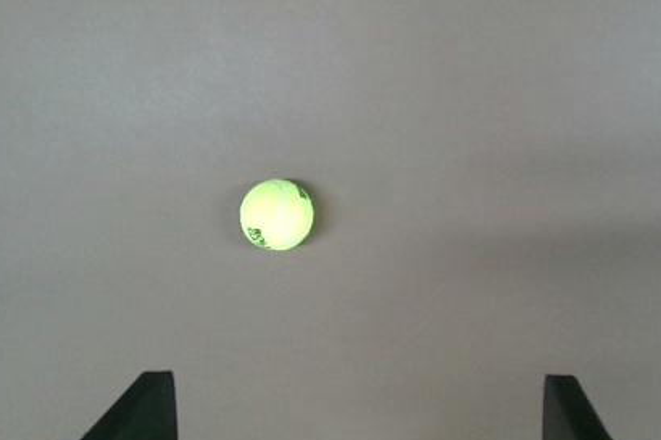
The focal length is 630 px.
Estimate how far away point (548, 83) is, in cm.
61.8
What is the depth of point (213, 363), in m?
0.650
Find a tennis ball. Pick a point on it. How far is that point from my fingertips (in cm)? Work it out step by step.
Where the fingertips would meet: pixel (359, 410), depth ≈ 16.4 cm
Tennis ball: pixel (276, 211), depth ≈ 57.9 cm
Ahead = object depth − fingertip depth = 57.9 − 16.4 = 41.5 cm
Right of the fingertips ≈ -10.3 cm
Down from the fingertips ≈ -2.8 cm
Total distance = √(ahead² + right² + down²) = √(41.5² + (-10.3)² + (-2.8)²) = 42.9 cm
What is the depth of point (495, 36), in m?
0.614
